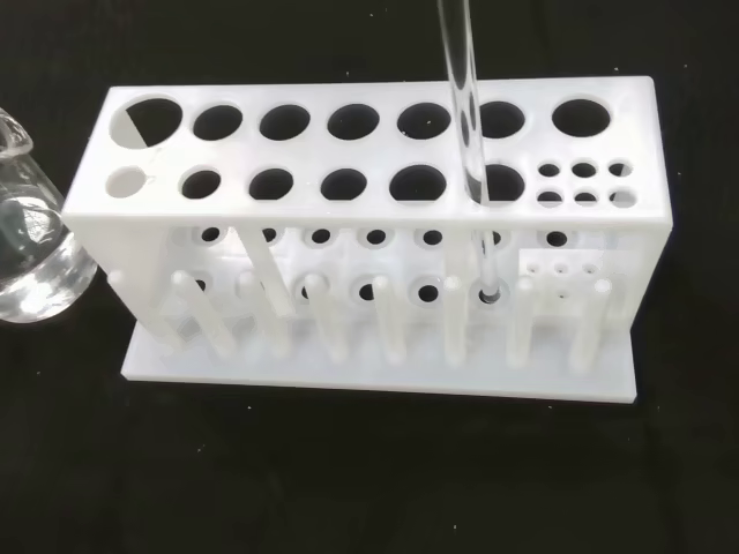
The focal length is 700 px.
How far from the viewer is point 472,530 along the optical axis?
28.0cm

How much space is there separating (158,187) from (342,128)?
0.077 m

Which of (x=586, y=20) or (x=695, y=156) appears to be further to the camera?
(x=586, y=20)

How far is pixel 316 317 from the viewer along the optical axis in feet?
0.956

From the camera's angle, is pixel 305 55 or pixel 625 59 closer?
pixel 625 59

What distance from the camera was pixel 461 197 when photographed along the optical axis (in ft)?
0.830

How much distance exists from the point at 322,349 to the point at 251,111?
4.30 inches

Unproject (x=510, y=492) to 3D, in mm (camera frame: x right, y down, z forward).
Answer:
(56, 86, 286)

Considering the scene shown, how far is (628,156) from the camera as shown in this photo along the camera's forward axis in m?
0.253

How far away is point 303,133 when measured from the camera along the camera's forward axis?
280mm

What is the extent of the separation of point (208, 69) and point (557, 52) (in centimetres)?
21.0

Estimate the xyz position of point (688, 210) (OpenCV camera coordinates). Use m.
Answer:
(0.153, -0.033, 0.346)

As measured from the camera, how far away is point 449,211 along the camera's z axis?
9.84 inches

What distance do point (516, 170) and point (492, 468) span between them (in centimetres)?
12.3

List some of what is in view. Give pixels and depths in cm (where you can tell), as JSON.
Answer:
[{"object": "rack", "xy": [370, 237]}, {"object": "rod", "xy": [462, 105], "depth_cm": 21.8}]

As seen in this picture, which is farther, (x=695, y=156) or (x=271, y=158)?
(x=695, y=156)

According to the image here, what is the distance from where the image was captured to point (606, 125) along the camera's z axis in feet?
0.887

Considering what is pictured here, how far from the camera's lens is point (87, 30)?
471 millimetres
